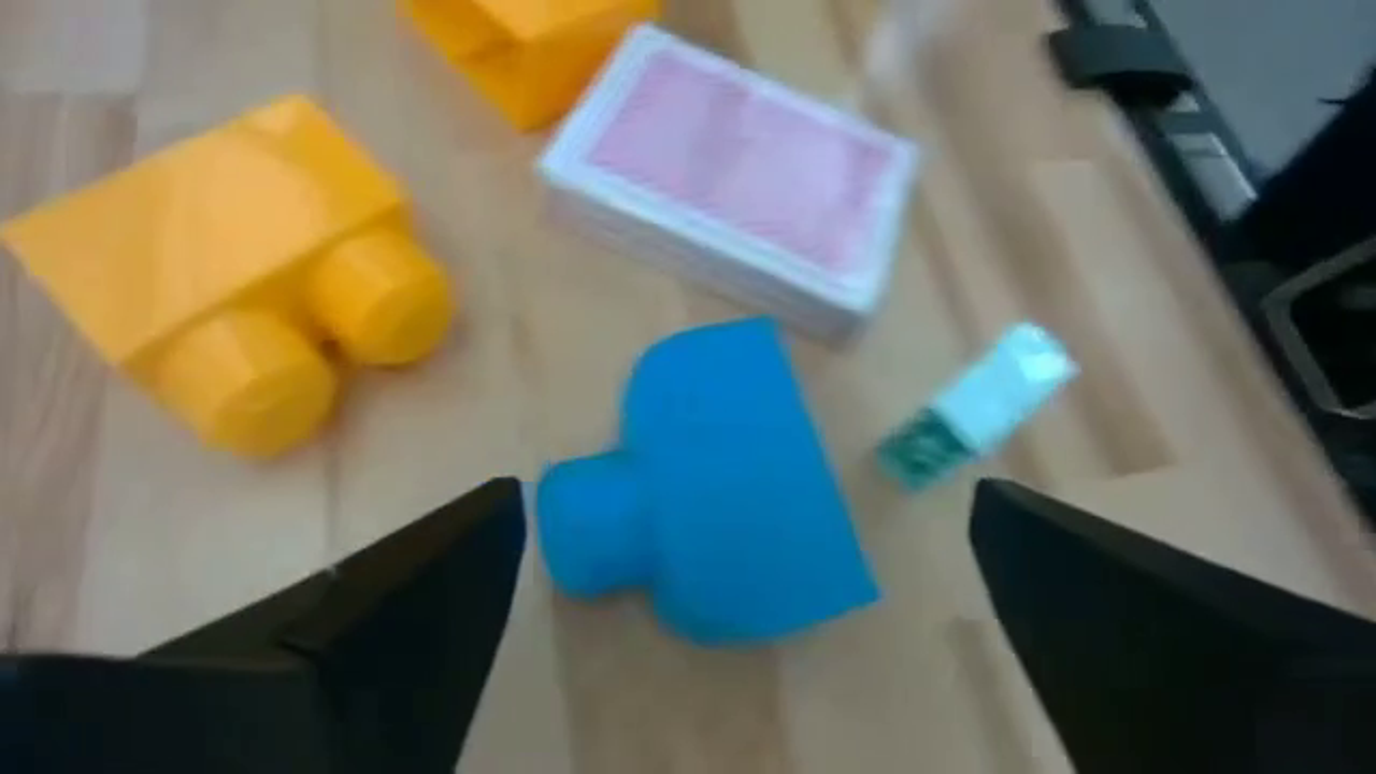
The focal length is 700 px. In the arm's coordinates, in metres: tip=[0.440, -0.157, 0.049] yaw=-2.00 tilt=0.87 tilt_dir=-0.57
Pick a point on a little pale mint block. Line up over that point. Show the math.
Little pale mint block: pixel (972, 403)
Where the gripper would land: (727, 554)
Error right in the picture ≈ 0.057 m
Error up in the picture ≈ 0.037 m
Picture right, in the arm's axes = (cos(yaw), sin(yaw)) = (cos(-2.00), sin(-2.00)) = (-0.416, -0.909)
Picture up, in the arm's axes = (-sin(yaw), cos(yaw)) = (0.909, -0.416)
Move = error right × picture right + error up × picture up = 0.057 × (-0.416, -0.909) + 0.037 × (0.909, -0.416) = (0.010, -0.067) m
Goal = tip + move = (0.440, -0.157) + (0.010, -0.067) = (0.450, -0.224) m
Distance to move = √(0.010² + (-0.067)²) = 0.068 m
Already lined up (within 0.02 m)? 0.068 ≥ 0.02, so no
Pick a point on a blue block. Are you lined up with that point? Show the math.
Blue block: pixel (710, 489)
Where the gripper would land: (727, 554)
Error right in the picture ≈ -0.004 m
Error up in the picture ≈ 0.013 m
Picture right, in the arm's axes = (cos(yaw), sin(yaw)) = (cos(-2.00), sin(-2.00)) = (-0.416, -0.909)
Picture up, in the arm's axes = (-sin(yaw), cos(yaw)) = (0.909, -0.416)
Move = error right × picture right + error up × picture up = -0.004 × (-0.416, -0.909) + 0.013 × (0.909, -0.416) = (0.013, -0.002) m
Goal = tip + move = (0.440, -0.157) + (0.013, -0.002) = (0.453, -0.159) m
Distance to move = √(0.013² + (-0.002)²) = 0.013 m
Lined up (within 0.02 m)? 0.013 < 0.02, so yes
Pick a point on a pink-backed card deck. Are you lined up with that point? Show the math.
Pink-backed card deck: pixel (727, 175)
Where the gripper would land: (727, 554)
Error right in the picture ≈ 0.004 m
Error up in the picture ≈ 0.105 m
Picture right, in the arm's axes = (cos(yaw), sin(yaw)) = (cos(-2.00), sin(-2.00)) = (-0.416, -0.909)
Picture up, in the arm's axes = (-sin(yaw), cos(yaw)) = (0.909, -0.416)
Move = error right × picture right + error up × picture up = 0.004 × (-0.416, -0.909) + 0.105 × (0.909, -0.416) = (0.094, -0.047) m
Goal = tip + move = (0.440, -0.157) + (0.094, -0.047) = (0.534, -0.204) m
Distance to move = √(0.094² + (-0.047)²) = 0.105 m
Lined up (within 0.02 m)? 0.105 ≥ 0.02, so no
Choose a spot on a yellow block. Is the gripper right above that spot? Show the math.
Yellow block: pixel (239, 267)
Where the gripper would land: (727, 554)
Error right in the picture ≈ -0.097 m
Error up in the picture ≈ 0.051 m
Picture right, in the arm's axes = (cos(yaw), sin(yaw)) = (cos(-2.00), sin(-2.00)) = (-0.416, -0.909)
Picture up, in the arm's axes = (-sin(yaw), cos(yaw)) = (0.909, -0.416)
Move = error right × picture right + error up × picture up = -0.097 × (-0.416, -0.909) + 0.051 × (0.909, -0.416) = (0.087, 0.067) m
Goal = tip + move = (0.440, -0.157) + (0.087, 0.067) = (0.527, -0.090) m
Distance to move = √(0.087² + 0.067²) = 0.110 m
Lined up (within 0.02 m)? 0.110 ≥ 0.02, so no
